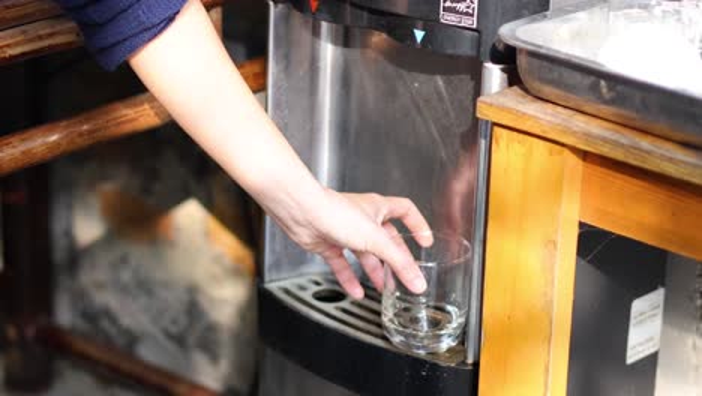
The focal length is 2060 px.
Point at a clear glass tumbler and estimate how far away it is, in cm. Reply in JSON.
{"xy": [435, 302], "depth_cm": 178.6}
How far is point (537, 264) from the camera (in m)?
1.630
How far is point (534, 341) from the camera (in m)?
1.656
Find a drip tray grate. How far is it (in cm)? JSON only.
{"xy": [347, 312], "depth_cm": 183.9}
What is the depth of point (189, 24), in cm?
155.7
